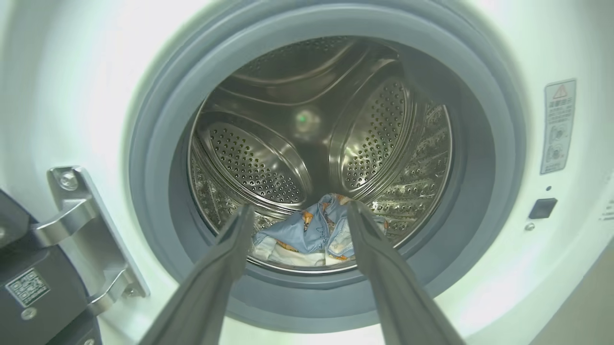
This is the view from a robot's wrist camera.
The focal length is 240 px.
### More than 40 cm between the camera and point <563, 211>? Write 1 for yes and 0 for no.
0

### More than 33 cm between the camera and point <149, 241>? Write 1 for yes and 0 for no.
0

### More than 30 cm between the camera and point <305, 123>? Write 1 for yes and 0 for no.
1

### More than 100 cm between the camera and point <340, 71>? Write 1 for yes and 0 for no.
0

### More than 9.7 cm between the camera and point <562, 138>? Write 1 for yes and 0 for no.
1

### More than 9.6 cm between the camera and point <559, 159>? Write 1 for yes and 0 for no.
1

